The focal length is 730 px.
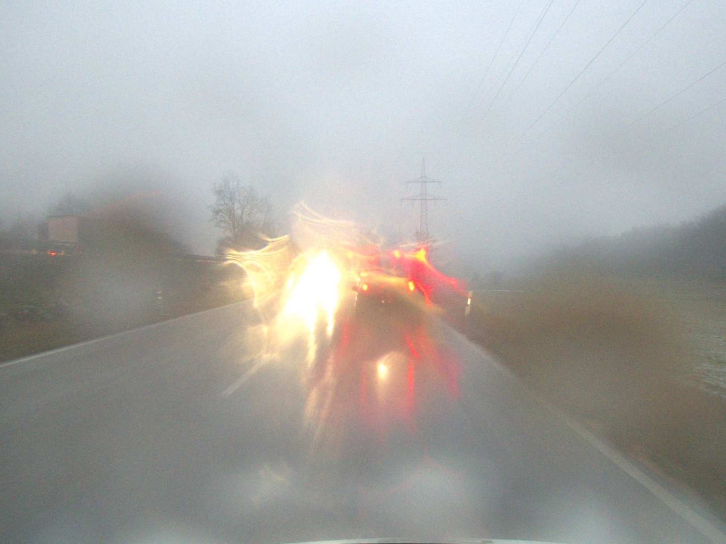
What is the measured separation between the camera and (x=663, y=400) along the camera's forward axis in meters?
8.12

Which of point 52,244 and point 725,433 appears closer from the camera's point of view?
point 725,433

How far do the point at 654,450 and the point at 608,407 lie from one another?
1695mm

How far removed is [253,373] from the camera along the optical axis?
424 inches

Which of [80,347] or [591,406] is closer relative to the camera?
[591,406]

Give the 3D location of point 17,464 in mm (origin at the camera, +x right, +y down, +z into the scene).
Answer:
(-2756, 1464, 5996)

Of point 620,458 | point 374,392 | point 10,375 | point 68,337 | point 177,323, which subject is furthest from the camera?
point 177,323

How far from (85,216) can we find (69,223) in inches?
56.8

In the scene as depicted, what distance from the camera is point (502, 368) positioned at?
11758 mm

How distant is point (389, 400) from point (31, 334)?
8055 millimetres

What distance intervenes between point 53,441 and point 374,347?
11077mm

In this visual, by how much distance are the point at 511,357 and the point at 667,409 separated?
15.7ft

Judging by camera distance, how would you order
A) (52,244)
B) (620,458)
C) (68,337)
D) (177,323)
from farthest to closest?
(52,244)
(177,323)
(68,337)
(620,458)

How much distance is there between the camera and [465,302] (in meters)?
23.0

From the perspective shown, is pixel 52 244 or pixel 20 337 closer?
pixel 20 337

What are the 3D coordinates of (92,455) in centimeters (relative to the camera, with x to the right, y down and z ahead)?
(-221, 144, 614)

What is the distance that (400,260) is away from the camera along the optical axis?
1738 centimetres

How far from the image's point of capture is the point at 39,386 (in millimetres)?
9867

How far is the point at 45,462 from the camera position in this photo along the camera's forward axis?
602 centimetres

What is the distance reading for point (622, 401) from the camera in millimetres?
8210

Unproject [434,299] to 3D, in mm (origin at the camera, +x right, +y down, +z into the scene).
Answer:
(1707, 628, 17258)

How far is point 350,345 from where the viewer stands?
17.2m

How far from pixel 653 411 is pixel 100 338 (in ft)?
38.7
